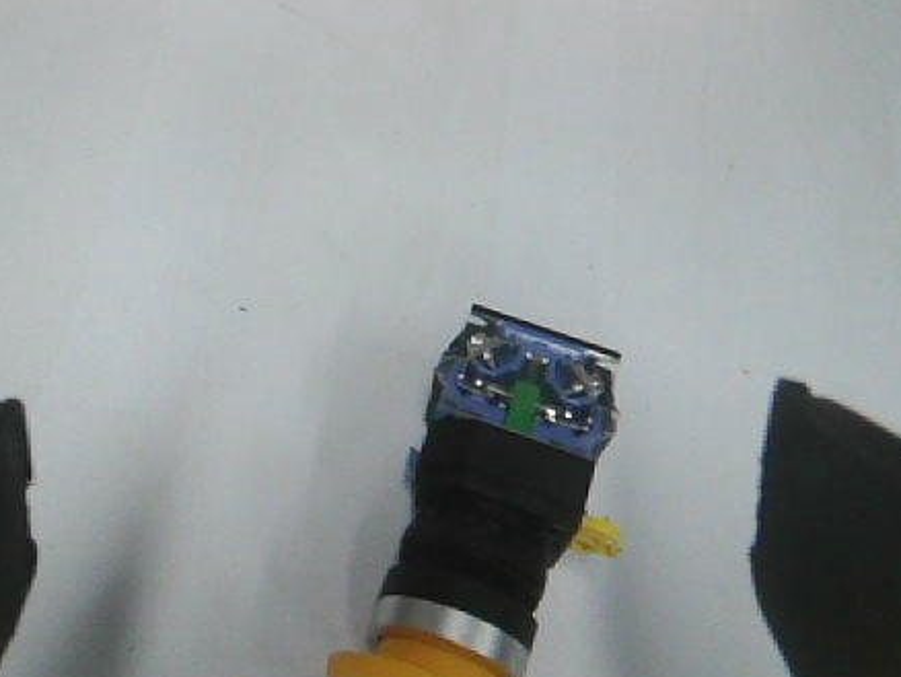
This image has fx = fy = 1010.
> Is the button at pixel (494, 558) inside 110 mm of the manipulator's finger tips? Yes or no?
yes
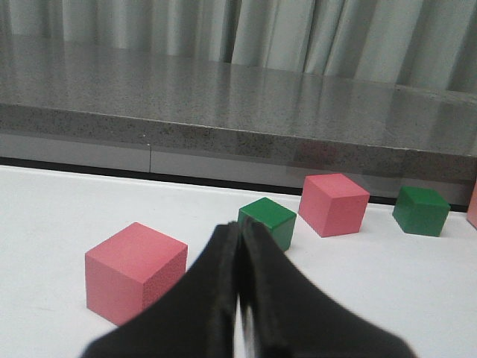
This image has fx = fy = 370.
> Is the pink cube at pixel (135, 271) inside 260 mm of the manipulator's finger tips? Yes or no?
yes
